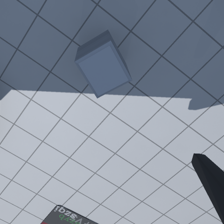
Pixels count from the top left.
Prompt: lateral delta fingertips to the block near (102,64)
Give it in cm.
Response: right: 1.1

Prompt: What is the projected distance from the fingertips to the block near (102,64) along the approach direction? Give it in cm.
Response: 1.1

